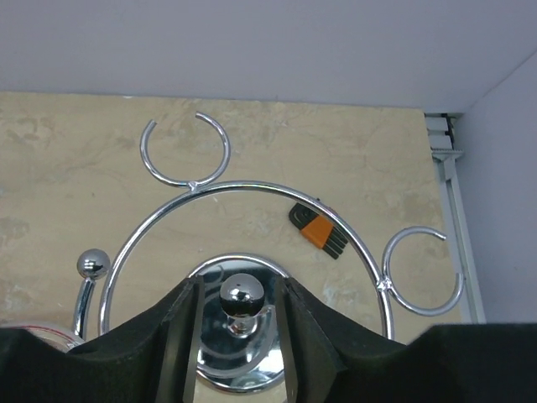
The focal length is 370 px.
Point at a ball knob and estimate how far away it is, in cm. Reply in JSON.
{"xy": [93, 260], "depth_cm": 15.8}
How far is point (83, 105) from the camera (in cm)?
47.1
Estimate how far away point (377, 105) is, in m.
0.503
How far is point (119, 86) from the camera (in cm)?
46.9
